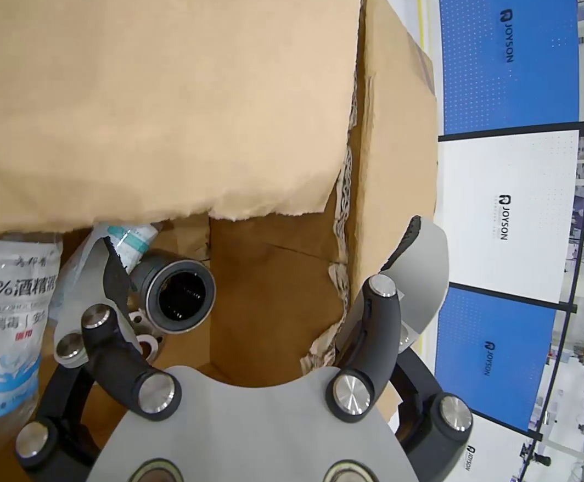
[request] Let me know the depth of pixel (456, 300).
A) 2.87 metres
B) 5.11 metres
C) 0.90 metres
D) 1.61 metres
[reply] A
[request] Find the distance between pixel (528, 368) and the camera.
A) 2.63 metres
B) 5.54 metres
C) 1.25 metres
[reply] A
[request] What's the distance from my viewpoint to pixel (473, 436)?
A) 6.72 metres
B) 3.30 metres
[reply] B
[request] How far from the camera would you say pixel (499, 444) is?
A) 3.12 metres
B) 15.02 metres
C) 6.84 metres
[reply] A
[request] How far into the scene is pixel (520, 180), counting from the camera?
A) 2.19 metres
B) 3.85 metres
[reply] A
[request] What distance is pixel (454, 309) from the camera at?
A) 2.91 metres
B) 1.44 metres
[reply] A
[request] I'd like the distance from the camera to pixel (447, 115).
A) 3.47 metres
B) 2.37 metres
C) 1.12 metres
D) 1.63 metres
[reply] B
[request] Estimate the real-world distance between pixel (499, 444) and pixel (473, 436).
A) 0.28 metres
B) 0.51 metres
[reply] A
